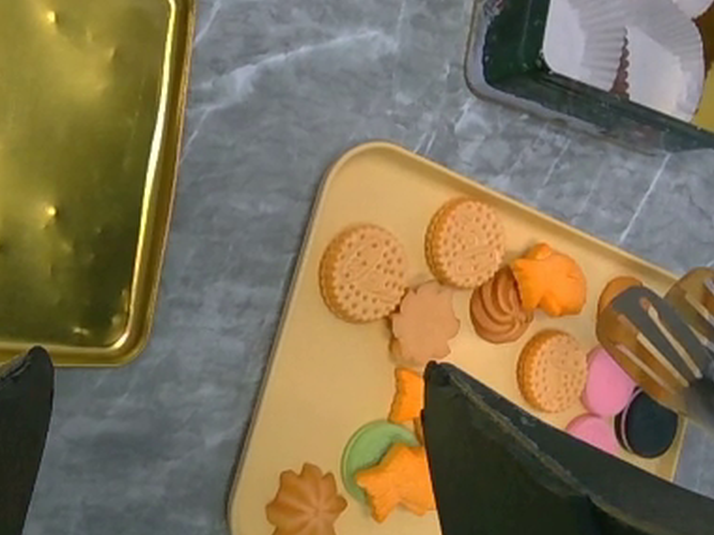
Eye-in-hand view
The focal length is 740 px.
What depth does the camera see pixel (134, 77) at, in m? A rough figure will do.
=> 0.31 m
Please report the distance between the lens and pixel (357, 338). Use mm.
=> 379 mm
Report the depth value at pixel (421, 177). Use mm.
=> 394 mm
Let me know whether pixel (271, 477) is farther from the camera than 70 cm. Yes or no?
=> No
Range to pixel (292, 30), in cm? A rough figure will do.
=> 36 cm
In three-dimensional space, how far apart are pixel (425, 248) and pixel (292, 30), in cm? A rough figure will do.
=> 13 cm
